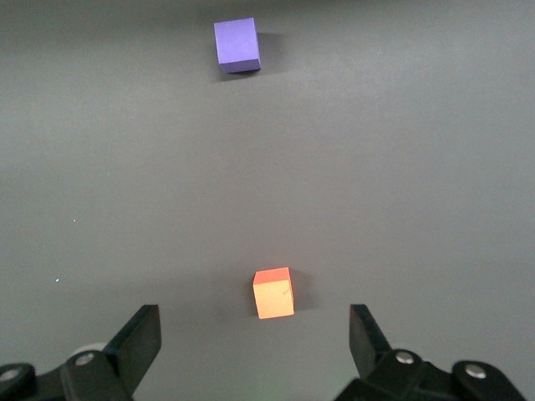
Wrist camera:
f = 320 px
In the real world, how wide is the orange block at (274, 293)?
I'd estimate 6 cm.
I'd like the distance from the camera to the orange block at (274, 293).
Depth: 55 cm.
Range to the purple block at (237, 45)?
Approximately 49 cm.
